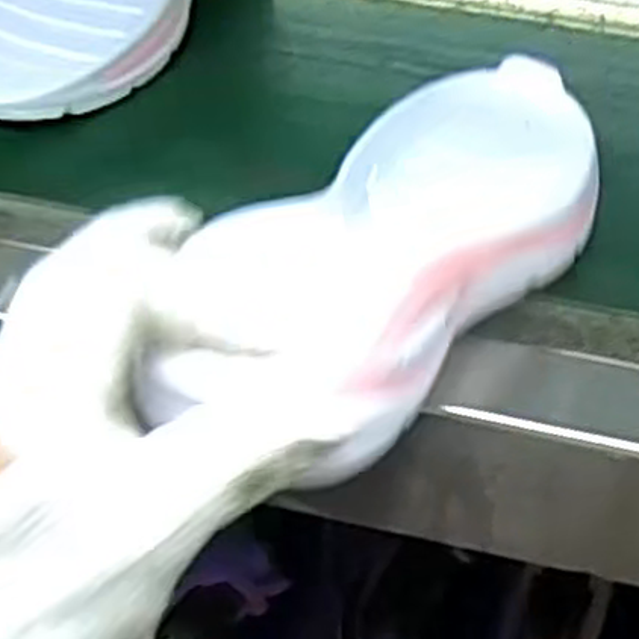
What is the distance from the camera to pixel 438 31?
52.5cm

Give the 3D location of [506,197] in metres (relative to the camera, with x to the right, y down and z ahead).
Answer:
(0.068, -0.043, 0.393)

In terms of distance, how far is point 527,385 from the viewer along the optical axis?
358 millimetres

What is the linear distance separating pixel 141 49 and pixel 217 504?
0.981 feet

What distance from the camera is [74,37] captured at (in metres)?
0.493

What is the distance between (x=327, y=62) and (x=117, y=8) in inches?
3.75

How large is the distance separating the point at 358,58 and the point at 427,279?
22.8 cm

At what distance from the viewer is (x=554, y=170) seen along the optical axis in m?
0.405

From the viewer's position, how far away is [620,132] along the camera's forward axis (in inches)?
18.14

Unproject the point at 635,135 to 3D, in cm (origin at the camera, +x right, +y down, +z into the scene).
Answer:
(13.5, -7.7, 45.9)

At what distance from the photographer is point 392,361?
0.292 metres

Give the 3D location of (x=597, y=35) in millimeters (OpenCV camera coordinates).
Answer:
(132, -132, 519)

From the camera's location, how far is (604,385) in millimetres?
358

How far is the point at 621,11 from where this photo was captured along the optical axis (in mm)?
538

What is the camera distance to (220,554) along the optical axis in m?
0.698
